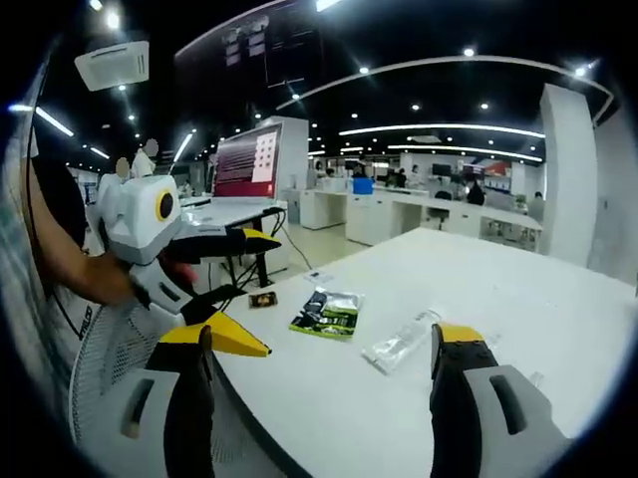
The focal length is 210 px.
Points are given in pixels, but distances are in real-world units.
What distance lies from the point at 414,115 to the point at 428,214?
8.242ft

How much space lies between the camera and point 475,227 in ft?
5.941

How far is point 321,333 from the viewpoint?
1.105 ft

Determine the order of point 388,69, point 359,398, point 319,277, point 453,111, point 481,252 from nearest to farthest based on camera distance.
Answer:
point 359,398 → point 319,277 → point 481,252 → point 388,69 → point 453,111

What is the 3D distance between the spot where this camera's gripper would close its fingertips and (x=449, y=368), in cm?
7.9

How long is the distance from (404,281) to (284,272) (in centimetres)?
179.3

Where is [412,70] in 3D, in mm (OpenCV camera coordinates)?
(1412, -2552, 2276)

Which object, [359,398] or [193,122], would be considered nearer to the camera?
[359,398]

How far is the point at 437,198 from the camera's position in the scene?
3059mm

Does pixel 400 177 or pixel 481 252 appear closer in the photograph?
pixel 481 252

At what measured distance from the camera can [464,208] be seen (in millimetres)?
2053

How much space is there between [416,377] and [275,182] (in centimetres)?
53.3

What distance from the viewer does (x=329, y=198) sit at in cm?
383.6

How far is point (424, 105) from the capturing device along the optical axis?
3355mm

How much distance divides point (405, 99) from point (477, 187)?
2.212m

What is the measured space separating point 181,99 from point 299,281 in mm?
4402

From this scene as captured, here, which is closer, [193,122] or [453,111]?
[453,111]

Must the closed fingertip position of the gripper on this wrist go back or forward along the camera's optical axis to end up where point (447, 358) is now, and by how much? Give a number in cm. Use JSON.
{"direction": "back", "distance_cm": 6.2}

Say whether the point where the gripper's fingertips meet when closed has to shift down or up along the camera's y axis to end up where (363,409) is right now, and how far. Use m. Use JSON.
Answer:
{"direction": "down", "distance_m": 0.158}

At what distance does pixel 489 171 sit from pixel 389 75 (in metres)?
3.472

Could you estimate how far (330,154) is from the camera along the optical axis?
17.128 ft

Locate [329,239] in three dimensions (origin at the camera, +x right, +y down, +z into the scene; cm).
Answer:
(13.7, 6.7, 330.3)

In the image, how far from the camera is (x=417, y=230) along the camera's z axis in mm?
1035

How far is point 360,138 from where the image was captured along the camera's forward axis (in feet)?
16.912

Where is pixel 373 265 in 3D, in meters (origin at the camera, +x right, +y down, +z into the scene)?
(0.160, 0.092, 0.623)

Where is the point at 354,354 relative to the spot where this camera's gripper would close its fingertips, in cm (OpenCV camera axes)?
(4.1, 12.9, 16.0)

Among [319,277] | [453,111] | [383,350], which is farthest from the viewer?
[453,111]
